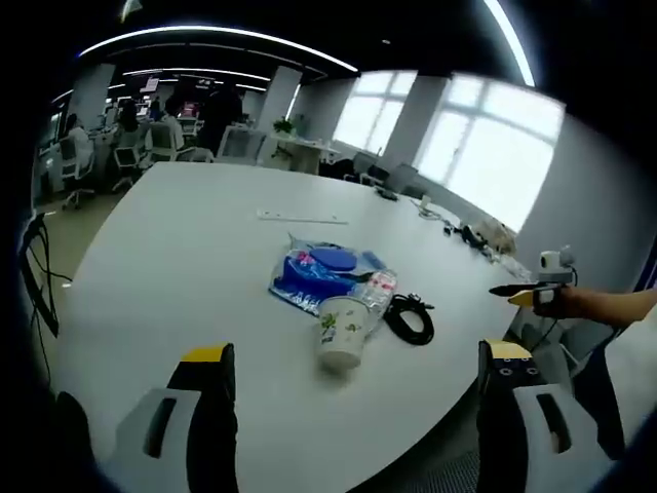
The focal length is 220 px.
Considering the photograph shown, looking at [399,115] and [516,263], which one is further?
[399,115]

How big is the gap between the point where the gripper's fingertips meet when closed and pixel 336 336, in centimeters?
13.0

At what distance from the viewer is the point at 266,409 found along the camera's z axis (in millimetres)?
180

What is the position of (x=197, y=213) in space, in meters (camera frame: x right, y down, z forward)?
(-0.387, -0.102, 0.445)

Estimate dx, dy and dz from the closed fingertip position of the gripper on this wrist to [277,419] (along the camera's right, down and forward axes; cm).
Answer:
(-7.6, 12.9, 5.0)

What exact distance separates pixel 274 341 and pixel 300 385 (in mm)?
72

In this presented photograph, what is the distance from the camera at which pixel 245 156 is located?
1.698m

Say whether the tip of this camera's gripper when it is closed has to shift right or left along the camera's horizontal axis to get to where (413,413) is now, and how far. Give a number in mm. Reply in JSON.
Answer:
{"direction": "right", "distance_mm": 88}

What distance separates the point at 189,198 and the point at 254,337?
19.35 inches

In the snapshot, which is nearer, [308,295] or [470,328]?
[308,295]

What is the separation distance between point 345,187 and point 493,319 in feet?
3.166

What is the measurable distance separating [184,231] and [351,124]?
4.336 meters

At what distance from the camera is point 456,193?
2415 mm

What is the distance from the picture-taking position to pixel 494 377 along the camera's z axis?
0.220 feet

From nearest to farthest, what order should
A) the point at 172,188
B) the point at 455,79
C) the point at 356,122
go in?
the point at 172,188
the point at 455,79
the point at 356,122

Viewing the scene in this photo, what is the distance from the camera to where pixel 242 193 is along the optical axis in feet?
2.077

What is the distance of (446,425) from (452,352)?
0.155 meters

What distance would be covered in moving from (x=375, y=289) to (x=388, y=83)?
13.938 ft

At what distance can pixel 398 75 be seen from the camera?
2879 millimetres

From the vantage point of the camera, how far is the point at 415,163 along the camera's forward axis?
9.196 ft

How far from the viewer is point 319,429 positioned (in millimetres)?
180

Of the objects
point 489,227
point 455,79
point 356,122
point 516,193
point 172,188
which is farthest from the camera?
point 356,122

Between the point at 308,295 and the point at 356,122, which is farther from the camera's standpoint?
the point at 356,122

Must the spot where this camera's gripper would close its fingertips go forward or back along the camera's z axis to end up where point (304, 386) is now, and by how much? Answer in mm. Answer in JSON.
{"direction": "forward", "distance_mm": 99}

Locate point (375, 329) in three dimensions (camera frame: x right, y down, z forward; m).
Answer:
(0.042, 0.128, 0.352)

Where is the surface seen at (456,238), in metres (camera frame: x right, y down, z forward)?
(0.596, -0.082, 1.122)

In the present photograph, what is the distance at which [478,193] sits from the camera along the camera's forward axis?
2.194 meters
